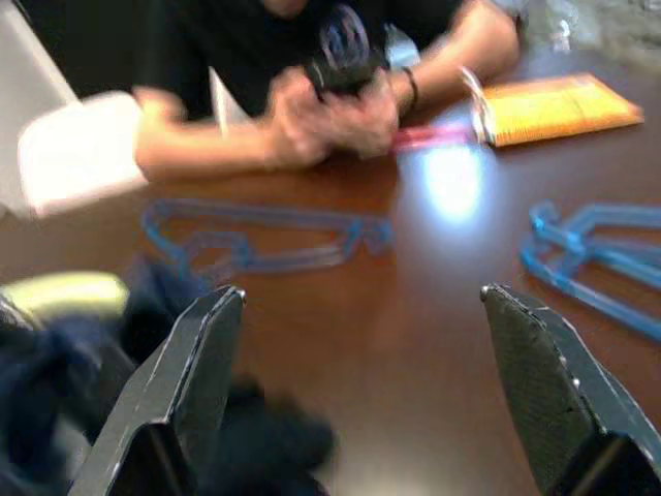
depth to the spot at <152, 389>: 2.7 in.
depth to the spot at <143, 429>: 2.5 in.
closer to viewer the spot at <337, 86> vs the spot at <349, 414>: The spot at <349, 414>.
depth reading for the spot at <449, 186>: 16.1 in.
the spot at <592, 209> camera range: 13.4 in.
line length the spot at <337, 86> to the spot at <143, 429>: 14.5 in.
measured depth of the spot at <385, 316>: 12.1 in.
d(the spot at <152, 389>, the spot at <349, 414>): 8.2 in.
